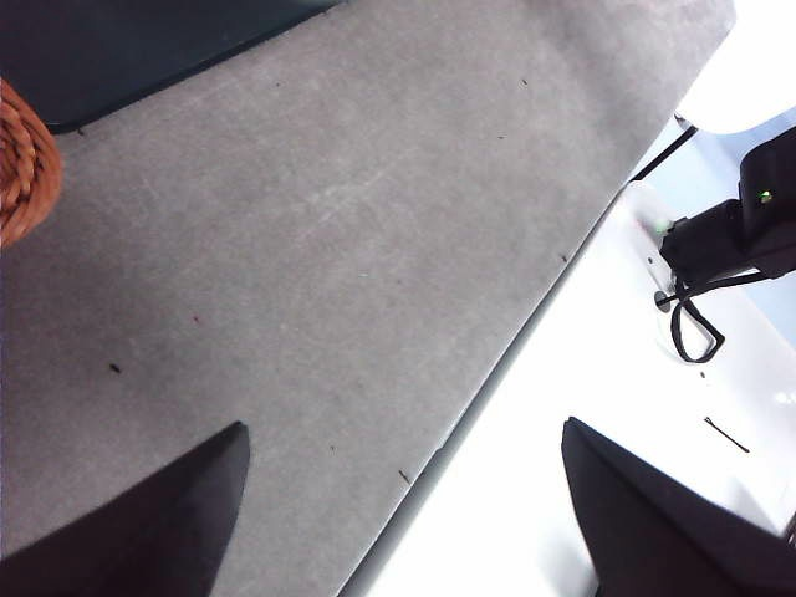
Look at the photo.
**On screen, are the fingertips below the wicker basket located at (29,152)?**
yep

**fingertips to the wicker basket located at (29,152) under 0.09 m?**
nope

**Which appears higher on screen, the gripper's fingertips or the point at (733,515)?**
the gripper's fingertips

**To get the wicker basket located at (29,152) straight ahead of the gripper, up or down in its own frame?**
up

